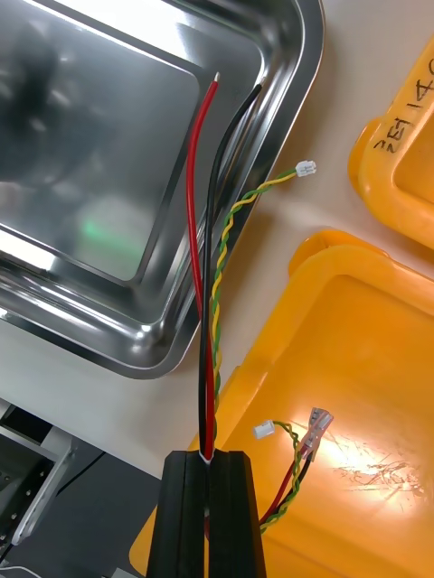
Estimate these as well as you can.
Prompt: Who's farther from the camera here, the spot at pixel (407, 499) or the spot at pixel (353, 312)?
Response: spot at pixel (407, 499)

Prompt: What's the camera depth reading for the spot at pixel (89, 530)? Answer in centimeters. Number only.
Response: 114.5

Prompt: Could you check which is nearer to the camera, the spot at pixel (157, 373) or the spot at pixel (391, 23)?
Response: spot at pixel (391, 23)

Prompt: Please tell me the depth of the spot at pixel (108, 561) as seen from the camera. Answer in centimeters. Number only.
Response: 120.0

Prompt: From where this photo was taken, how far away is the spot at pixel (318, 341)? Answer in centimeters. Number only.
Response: 25.5

